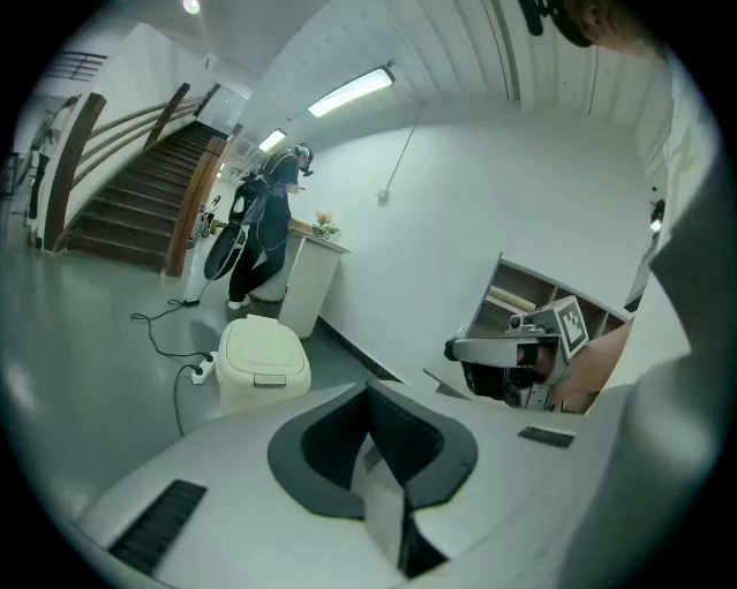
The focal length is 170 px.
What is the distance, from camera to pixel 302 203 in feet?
7.24

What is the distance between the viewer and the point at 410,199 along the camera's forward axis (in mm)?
1253

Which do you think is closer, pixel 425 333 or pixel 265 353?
pixel 265 353

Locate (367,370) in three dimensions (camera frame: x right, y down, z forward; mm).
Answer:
(-8, 584, 1272)

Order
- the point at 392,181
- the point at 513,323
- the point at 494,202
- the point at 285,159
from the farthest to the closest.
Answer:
the point at 392,181
the point at 285,159
the point at 494,202
the point at 513,323

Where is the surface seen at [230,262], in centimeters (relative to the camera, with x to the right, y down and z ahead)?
(-94.0, -22.0, 99.3)

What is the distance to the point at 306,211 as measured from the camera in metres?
2.11

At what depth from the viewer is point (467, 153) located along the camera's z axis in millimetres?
999

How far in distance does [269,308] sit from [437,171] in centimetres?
189.4

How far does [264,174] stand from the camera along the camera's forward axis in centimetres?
98.4

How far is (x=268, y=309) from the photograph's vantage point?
151.2 cm

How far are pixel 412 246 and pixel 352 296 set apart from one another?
0.64 metres

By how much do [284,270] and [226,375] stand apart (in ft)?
4.85

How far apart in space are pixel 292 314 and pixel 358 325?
1.713 feet

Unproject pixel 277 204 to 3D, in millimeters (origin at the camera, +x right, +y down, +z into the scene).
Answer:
(-656, -651, 1092)

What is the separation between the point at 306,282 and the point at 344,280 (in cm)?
41.5

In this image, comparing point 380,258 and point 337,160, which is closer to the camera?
point 380,258

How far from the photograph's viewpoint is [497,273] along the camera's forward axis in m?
0.79

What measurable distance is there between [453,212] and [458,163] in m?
0.44

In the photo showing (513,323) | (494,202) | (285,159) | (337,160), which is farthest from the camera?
(337,160)

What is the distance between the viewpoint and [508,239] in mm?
842

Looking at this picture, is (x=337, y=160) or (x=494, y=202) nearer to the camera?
(x=494, y=202)

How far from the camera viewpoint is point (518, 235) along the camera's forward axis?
0.80 m
